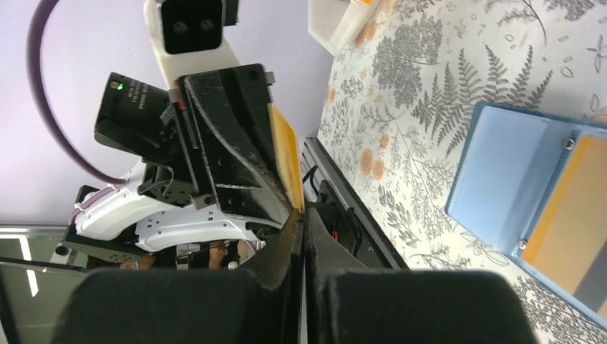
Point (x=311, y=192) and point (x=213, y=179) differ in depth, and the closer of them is point (x=213, y=179).
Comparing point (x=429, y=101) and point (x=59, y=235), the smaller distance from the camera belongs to point (x=429, y=101).
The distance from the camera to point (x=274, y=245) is 0.096 meters.
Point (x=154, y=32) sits 0.207 meters from the camera.
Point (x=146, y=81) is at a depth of 0.656 meters.
